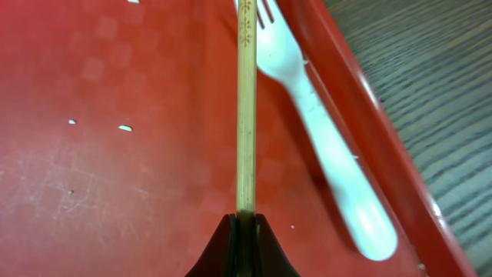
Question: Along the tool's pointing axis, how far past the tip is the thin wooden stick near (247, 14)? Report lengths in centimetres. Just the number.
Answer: 3.0

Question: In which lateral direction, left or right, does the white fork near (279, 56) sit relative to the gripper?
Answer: right

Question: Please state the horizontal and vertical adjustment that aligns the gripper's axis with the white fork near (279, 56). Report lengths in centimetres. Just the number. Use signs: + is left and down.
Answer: -1.8, -5.3

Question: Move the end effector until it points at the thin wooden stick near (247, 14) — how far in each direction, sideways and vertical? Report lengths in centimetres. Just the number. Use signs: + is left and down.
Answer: -0.1, -7.3

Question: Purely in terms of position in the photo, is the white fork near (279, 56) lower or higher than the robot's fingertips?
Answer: higher

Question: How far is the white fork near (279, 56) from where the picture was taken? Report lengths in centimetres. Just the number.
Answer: 13.3

